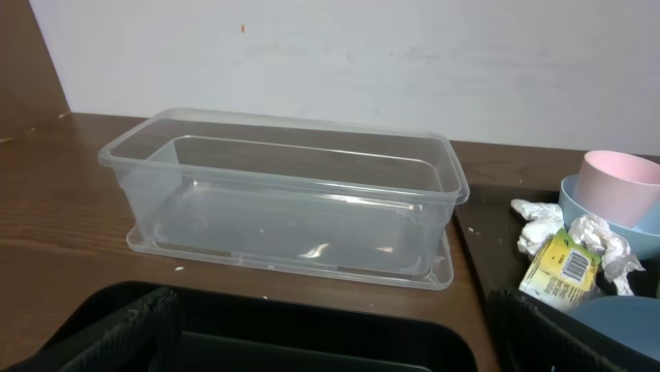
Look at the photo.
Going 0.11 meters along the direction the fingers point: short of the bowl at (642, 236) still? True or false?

true

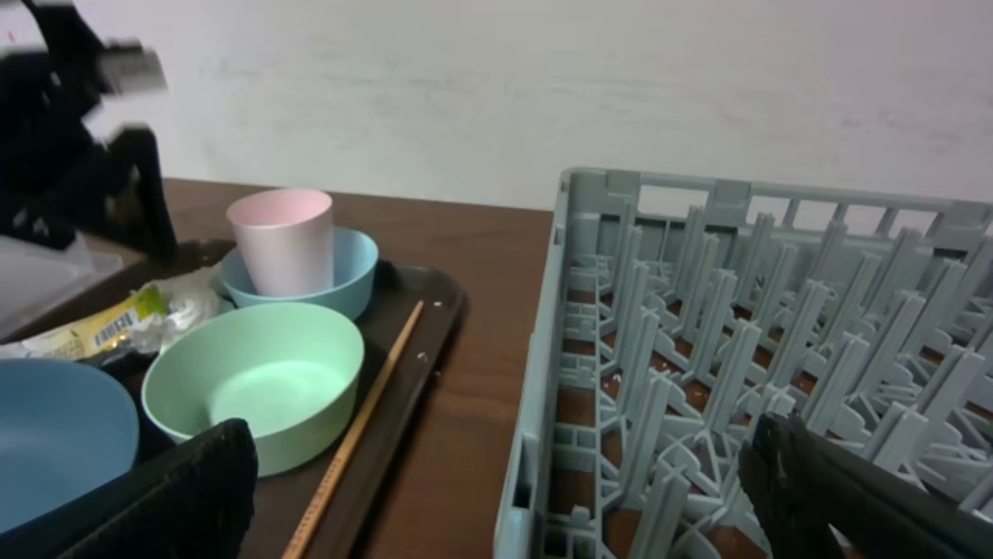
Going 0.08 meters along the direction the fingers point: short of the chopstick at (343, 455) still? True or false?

true

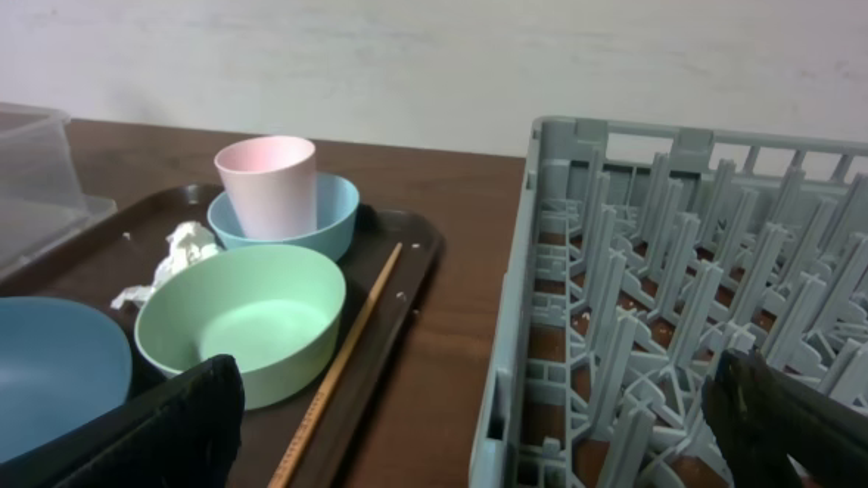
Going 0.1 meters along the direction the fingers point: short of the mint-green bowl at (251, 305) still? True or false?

true

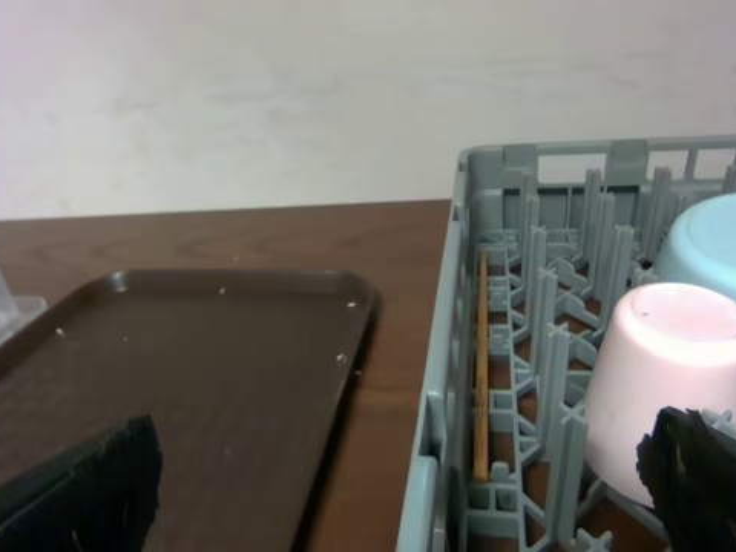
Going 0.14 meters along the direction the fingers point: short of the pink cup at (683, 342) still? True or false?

false

